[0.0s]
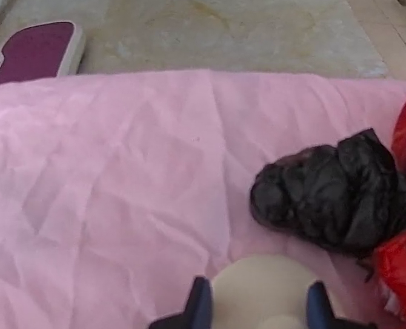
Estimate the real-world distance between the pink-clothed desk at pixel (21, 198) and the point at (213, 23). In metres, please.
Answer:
distance from the pink-clothed desk at pixel (21, 198) to the point at (213, 23) is roughly 1.512 m
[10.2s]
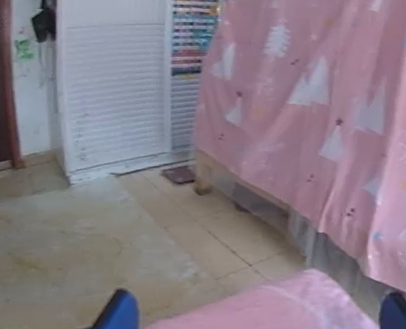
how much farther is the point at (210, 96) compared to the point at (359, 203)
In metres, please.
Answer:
In this image, the point at (210, 96) is behind the point at (359, 203) by roughly 0.747 m.
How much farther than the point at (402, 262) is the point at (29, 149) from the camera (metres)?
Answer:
Seen from the camera, the point at (29, 149) lies further off than the point at (402, 262) by about 1.656 m.
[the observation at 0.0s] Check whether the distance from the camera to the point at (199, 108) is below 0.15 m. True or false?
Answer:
False
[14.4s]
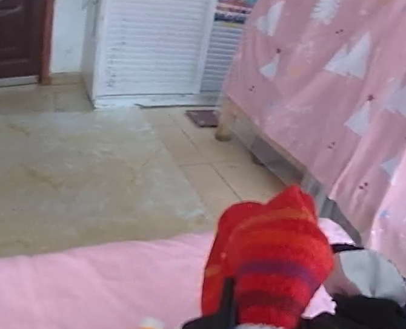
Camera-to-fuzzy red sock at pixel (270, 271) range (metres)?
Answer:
From the lens, the fuzzy red sock at pixel (270, 271) is about 0.103 m away.
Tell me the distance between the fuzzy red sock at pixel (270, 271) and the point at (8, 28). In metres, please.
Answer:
In the real scene, the fuzzy red sock at pixel (270, 271) and the point at (8, 28) are separated by 2.994 m, point to point.
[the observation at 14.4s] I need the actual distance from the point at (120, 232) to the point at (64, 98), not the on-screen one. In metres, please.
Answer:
The distance of the point at (120, 232) from the point at (64, 98) is about 1.474 m.
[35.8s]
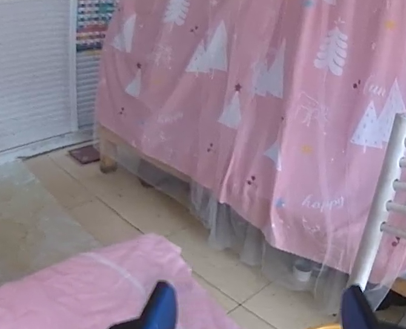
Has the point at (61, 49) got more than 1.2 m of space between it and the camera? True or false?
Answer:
True
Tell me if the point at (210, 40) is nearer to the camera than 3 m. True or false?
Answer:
True
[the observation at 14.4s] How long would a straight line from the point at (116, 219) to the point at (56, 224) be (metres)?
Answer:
In the real scene, the point at (116, 219) and the point at (56, 224) are separated by 0.256 m, point to point.
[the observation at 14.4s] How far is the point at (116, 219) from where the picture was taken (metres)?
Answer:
The point at (116, 219) is at a depth of 1.525 m.
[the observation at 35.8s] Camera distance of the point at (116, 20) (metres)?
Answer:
The distance between the lens and the point at (116, 20) is 1.880 m.
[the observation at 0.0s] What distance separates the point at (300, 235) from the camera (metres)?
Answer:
Judging by eye, the point at (300, 235) is 0.136 m from the camera.
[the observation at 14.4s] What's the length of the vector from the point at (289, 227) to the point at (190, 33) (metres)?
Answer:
Taking depth into account, the point at (289, 227) and the point at (190, 33) are 2.553 m apart.
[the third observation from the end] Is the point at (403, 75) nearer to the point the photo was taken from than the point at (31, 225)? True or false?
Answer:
True
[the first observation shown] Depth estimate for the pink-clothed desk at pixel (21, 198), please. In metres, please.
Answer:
Seen from the camera, the pink-clothed desk at pixel (21, 198) lies at a depth of 0.158 m.
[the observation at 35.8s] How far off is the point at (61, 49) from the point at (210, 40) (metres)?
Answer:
The point at (61, 49) lies at a distance from the point at (210, 40) of about 1.293 m.
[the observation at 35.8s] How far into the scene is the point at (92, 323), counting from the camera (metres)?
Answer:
The distance from the camera to the point at (92, 323) is 0.230 m.
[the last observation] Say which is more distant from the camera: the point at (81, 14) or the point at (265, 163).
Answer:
Of the point at (81, 14) and the point at (265, 163), the more distant from the viewpoint is the point at (81, 14).
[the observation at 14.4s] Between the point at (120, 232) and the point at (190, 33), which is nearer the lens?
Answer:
Of the point at (190, 33) and the point at (120, 232), the one in front from the camera's view is the point at (120, 232).
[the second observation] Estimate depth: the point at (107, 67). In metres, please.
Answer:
Judging by eye, the point at (107, 67) is 2.331 m from the camera.
